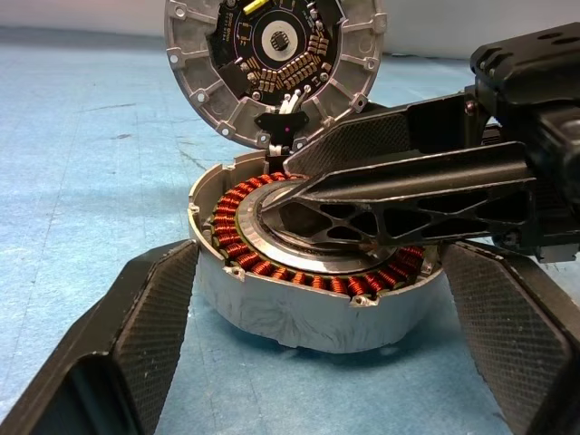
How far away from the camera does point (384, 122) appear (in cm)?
13.2

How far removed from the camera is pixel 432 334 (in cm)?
13.2

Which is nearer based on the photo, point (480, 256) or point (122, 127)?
point (480, 256)

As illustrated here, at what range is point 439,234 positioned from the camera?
9.7cm

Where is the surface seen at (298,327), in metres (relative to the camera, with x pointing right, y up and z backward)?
(0.003, -0.033, -0.109)

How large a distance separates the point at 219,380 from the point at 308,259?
46mm

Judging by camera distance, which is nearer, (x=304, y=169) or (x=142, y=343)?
(x=142, y=343)

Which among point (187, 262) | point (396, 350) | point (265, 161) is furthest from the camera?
point (265, 161)

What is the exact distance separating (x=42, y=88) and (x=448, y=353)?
346 millimetres

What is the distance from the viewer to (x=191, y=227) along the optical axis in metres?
0.117

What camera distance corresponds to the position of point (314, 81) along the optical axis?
0.493 feet

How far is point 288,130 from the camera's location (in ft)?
0.503

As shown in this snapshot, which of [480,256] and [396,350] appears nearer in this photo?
[480,256]

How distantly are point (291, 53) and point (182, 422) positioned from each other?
0.138 meters

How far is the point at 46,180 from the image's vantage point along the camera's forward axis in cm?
18.4

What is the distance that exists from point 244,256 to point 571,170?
88 mm

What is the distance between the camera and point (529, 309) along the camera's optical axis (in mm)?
65

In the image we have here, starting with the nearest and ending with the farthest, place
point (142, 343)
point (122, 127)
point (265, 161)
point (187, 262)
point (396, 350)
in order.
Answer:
1. point (142, 343)
2. point (187, 262)
3. point (396, 350)
4. point (265, 161)
5. point (122, 127)

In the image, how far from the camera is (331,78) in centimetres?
14.7

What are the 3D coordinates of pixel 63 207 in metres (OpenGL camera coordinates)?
(-0.107, 0.006, -0.168)

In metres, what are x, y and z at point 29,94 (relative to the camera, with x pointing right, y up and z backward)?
(-0.204, 0.099, -0.277)

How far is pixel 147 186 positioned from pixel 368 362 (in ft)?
0.463

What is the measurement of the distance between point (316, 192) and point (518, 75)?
0.062m
